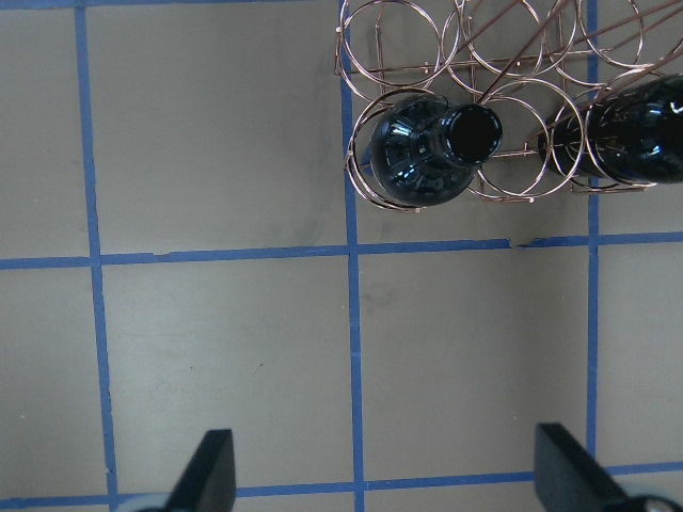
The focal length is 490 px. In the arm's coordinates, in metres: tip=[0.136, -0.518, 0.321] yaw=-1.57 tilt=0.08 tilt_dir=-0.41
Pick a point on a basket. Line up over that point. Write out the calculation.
Basket: at (512, 64)
Where the gripper would land: (347, 307)
Gap right in the image ≈ 0.159 m
Gap up in the image ≈ 0.229 m
Image right, in the arm's axes = (cos(yaw), sin(yaw)) = (cos(-1.57), sin(-1.57)) = (0.001, -1.000)
Image up, in the arm's axes = (-sin(yaw), cos(yaw)) = (1.000, 0.001)
Move = gap right · image right + gap up · image up = 0.159 · (0.001, -1.000) + 0.229 · (1.000, 0.001) = (0.229, -0.159) m
Target = tip + move = (0.136, -0.518) + (0.229, -0.159) = (0.365, -0.677) m
Distance to move = √(0.229² + (-0.159)²) = 0.279 m
Lined up before moving (within 0.02 m)? 0.279 ≥ 0.02, so no
